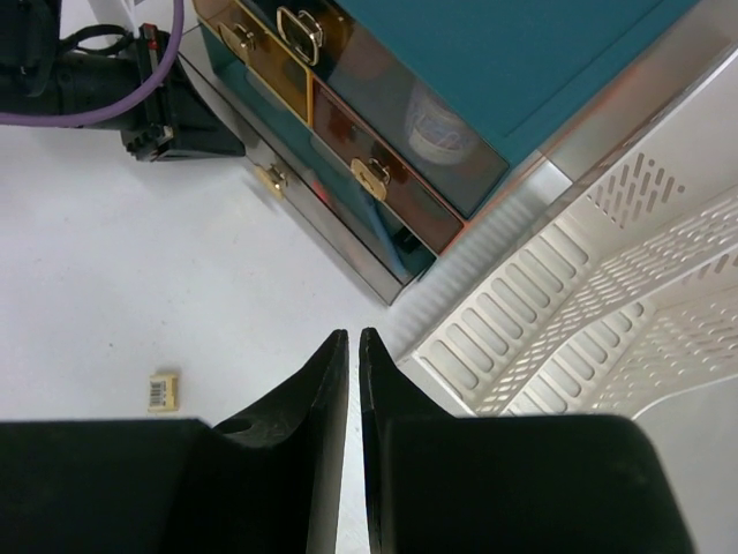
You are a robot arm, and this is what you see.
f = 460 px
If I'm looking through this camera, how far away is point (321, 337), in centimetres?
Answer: Roughly 44 cm
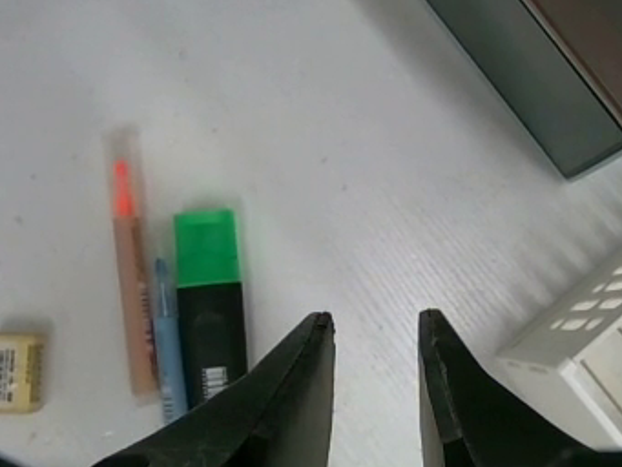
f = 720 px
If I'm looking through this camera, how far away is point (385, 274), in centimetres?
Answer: Roughly 32 cm
